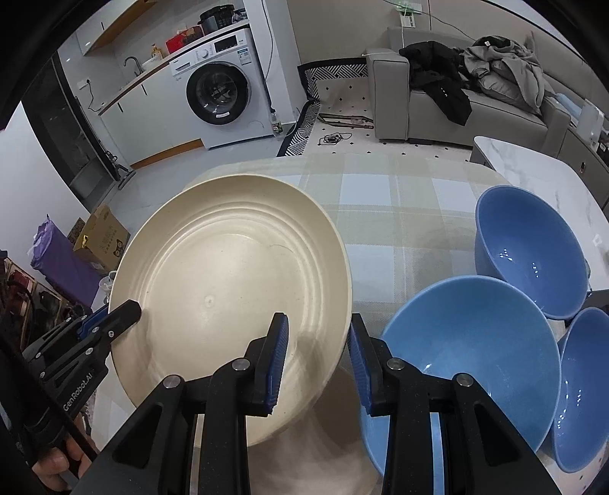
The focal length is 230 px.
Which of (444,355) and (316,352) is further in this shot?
(444,355)

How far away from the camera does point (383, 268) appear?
292mm

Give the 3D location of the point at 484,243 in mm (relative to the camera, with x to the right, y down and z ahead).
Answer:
(163, -19, 181)

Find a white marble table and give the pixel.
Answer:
(533, 163)

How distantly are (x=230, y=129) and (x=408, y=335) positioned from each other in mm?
1936

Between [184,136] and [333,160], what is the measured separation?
2029 millimetres

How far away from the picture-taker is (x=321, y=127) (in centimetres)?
151.4

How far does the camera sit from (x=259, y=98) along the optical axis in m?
1.31

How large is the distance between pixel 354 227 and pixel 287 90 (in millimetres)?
1524

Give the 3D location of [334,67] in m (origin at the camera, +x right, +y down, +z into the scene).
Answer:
(0.159, -1.624, 1.432)

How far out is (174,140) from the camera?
172.7 cm

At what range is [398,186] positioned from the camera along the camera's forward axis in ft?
1.21

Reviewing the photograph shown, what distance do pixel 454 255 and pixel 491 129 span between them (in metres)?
1.41

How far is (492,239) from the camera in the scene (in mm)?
245

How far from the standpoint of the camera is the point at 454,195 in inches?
13.37

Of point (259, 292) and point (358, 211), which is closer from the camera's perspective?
point (259, 292)

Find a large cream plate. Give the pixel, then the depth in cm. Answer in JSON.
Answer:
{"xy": [229, 282], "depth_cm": 17.1}

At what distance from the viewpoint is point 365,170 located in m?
0.40
